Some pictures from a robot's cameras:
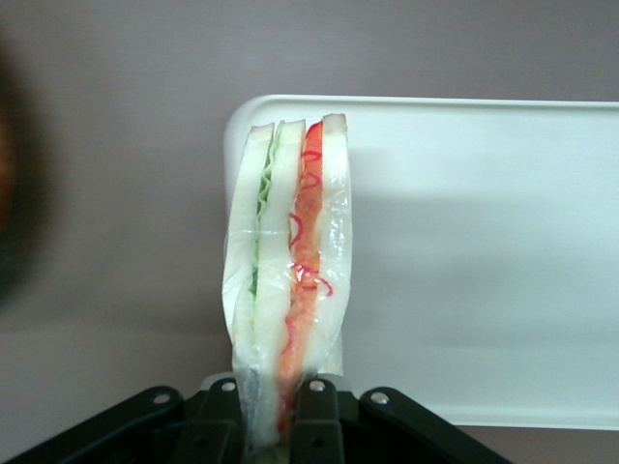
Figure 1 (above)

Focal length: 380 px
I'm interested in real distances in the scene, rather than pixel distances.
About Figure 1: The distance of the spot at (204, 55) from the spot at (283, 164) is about 15 cm.
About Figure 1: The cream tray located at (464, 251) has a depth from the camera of 29 cm.
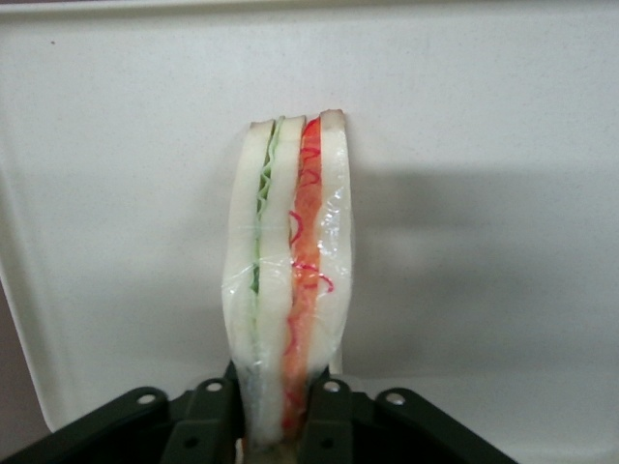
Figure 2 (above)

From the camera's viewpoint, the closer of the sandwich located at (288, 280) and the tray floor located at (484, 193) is the sandwich.
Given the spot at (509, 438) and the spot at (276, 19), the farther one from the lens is the spot at (509, 438).
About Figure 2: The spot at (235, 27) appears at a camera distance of 17 cm.
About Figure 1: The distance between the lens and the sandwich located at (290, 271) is 13 cm.
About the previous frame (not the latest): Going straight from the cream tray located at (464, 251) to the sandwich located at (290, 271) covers 20 cm.
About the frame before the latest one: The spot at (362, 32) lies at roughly 25 cm from the camera.
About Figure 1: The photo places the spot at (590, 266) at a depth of 29 cm.
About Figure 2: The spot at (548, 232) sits 19 cm from the camera.
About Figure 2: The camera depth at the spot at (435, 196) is 19 cm.
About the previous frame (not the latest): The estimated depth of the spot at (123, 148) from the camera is 27 cm.
